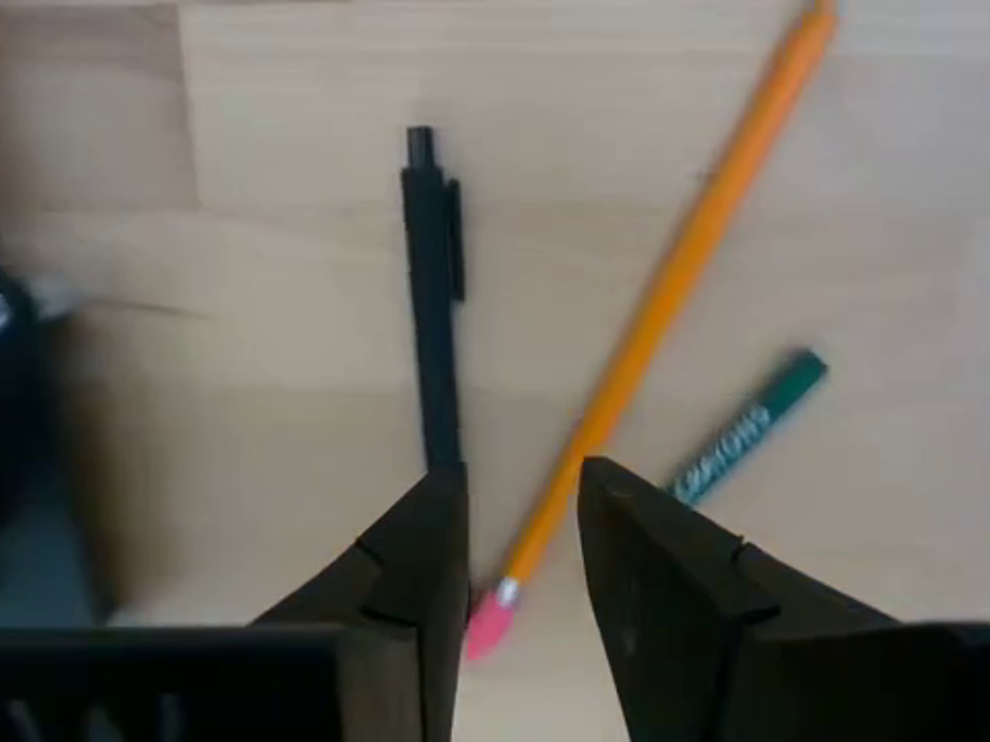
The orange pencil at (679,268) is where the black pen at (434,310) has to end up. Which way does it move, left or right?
right
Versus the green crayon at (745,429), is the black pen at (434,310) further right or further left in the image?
left
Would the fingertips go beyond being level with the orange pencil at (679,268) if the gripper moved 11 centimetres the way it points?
yes
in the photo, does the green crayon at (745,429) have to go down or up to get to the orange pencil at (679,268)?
up
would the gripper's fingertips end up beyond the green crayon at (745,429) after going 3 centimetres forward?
no
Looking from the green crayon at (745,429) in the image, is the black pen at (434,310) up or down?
up
